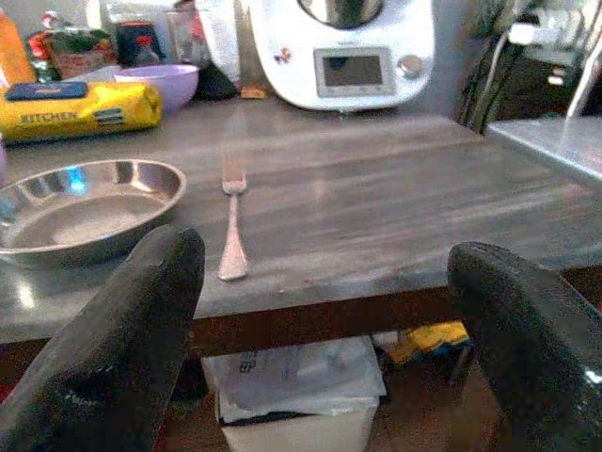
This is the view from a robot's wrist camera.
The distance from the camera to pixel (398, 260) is twenty-eight centimetres.
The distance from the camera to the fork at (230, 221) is thirty-two centimetres.
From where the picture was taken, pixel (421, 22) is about sixty-two centimetres away.
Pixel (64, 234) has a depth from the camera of thirty-one centimetres.
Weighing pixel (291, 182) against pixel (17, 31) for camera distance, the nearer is pixel (291, 182).
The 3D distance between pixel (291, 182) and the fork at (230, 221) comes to ten centimetres.
